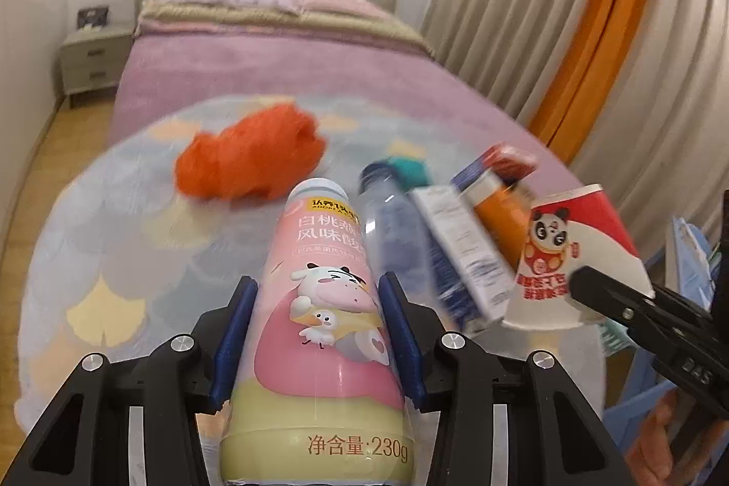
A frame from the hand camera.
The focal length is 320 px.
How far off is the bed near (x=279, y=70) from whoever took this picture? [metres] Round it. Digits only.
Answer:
1.01
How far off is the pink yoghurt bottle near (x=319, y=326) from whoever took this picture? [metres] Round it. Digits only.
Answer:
0.08
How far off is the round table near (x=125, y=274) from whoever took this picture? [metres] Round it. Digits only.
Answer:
0.18
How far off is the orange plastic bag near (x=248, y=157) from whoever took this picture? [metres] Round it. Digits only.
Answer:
0.23
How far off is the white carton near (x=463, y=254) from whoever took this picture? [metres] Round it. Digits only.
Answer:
0.23
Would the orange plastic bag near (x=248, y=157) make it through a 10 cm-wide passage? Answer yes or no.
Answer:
yes
